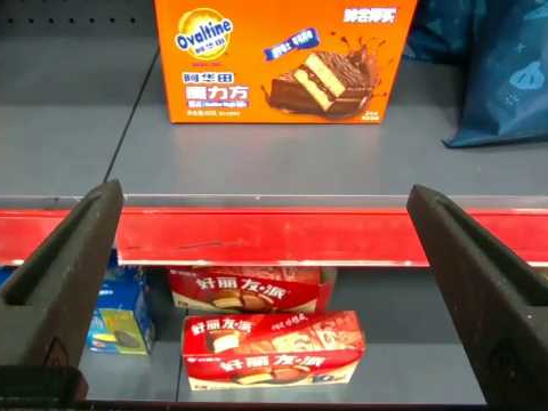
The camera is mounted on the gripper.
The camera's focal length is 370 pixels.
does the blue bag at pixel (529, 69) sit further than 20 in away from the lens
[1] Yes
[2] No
2
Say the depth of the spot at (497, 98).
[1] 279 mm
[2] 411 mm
1
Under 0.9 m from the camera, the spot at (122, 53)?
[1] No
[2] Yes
2
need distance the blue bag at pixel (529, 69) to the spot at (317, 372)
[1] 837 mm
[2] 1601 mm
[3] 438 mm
3
